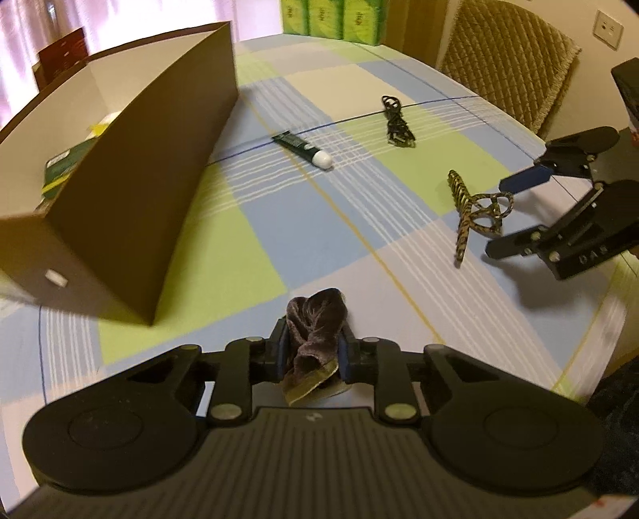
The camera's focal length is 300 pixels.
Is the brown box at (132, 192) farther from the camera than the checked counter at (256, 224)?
No

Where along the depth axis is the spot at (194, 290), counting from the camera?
Around 20.0 centimeters.

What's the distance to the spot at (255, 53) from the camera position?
Depth: 49.6 centimeters.

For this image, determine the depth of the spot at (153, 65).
Depth: 31.5 centimeters.

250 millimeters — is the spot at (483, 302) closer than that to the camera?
Yes

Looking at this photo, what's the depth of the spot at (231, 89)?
The spot at (231, 89) sits about 33.7 centimeters away.

